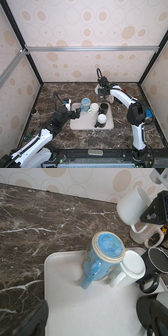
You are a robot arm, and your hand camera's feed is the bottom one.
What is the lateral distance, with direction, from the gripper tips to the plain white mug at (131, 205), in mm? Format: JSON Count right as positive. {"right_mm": 101}
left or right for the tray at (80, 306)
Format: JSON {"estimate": "left"}
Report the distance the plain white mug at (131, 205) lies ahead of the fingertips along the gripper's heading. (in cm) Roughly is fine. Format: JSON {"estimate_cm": 27}
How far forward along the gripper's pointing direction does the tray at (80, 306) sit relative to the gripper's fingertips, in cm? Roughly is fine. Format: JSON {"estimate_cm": 10}
